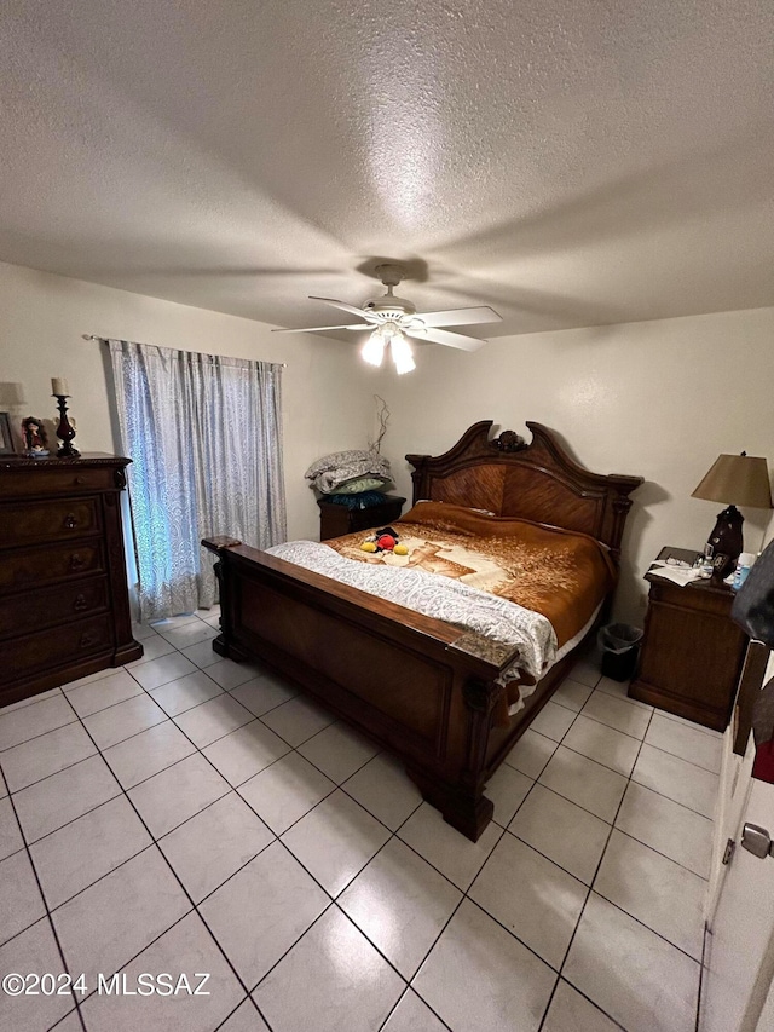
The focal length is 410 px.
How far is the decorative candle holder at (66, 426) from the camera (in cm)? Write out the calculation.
Endpoints: (64, 394), (68, 458)
Physical size ≈ 35.4 cm
Apparent size = sqrt((68 - 64)^2 + (458 - 394)^2) = 64 px
Depth = focal length * physical size / apparent size = 410 * 35.4 / 64 = 226.8 cm
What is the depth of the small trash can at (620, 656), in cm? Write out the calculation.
Endpoints: (620, 622), (620, 682)
Physical size ≈ 37.4 cm
Apparent size = 682 - 622 = 60 px
Depth = focal length * physical size / apparent size = 410 * 37.4 / 60 = 255.6 cm
